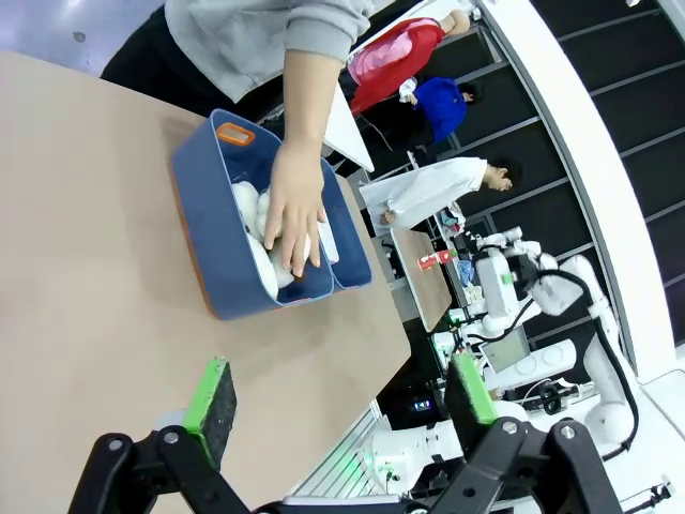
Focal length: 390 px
Q1. Which is closer to where the photo was taken from, the spot at pixel [45, 110] or the spot at pixel [431, 274]?
A1. the spot at pixel [45, 110]

Q2. Would the spot at pixel [113, 348] be farther from the viewpoint than the spot at pixel [345, 105]?
A2. no

Q3. what's the real distance the spot at pixel [146, 360] to the spot at pixel [45, 110]
Report lengths in mm.
A3. 300 mm

Q4. closer to camera: the spot at pixel [62, 440] or the spot at pixel [146, 360]?
A4. the spot at pixel [62, 440]

Q5. Find the depth of the spot at pixel [193, 318]. Report lengths in mm.
A5. 439 mm

